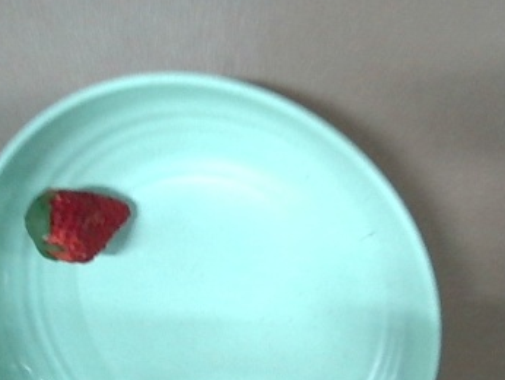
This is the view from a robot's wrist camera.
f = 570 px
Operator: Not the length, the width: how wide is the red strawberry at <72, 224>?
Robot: 3.5 centimeters
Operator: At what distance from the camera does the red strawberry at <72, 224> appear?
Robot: 21.9 centimeters
